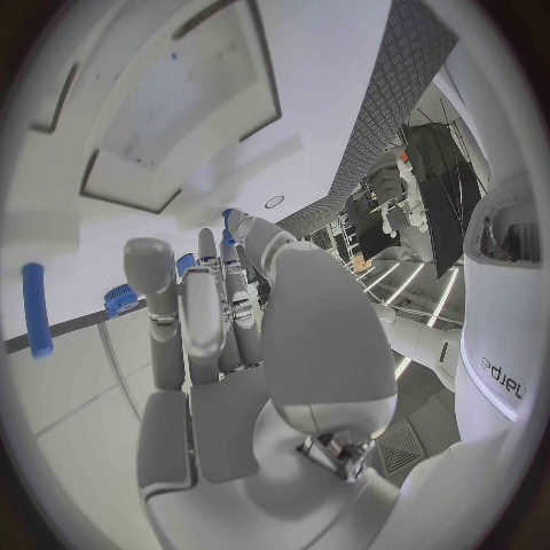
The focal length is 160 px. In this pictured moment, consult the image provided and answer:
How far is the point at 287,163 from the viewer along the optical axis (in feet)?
0.335

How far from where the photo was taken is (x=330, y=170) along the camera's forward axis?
0.485 ft

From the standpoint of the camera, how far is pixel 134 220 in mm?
73

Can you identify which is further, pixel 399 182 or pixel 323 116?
pixel 399 182

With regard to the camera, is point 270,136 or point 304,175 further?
point 304,175

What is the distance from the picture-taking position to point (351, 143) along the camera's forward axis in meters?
0.121

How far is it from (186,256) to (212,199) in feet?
0.295

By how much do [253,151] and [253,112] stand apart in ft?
0.138

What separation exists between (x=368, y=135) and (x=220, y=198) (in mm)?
151

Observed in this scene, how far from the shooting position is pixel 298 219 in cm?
32.3

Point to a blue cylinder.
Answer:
[36,311]

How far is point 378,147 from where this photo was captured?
13.4cm

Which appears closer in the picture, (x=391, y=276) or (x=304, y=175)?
(x=304, y=175)

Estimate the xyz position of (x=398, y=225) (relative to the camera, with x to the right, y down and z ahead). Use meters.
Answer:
(2.081, -0.650, 1.954)

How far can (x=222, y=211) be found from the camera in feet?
0.409

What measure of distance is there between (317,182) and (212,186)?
0.415 ft

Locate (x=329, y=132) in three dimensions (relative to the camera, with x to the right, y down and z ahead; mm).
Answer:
(42, -81, 87)

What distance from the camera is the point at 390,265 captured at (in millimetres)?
3650
